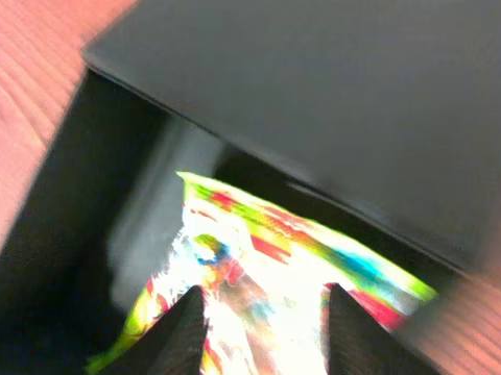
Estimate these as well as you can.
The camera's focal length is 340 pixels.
Q: What planar nudge makes the fingers point straight at the box seen at <353, 107>, in centimeters? Just the number. Use signs: + is left and down.
A: (-4.4, -3.8)
Q: Forward distance along the tool axis, fingertips to the box seen at <353, 107>, in centimeters? Just the number.
A: 9.2
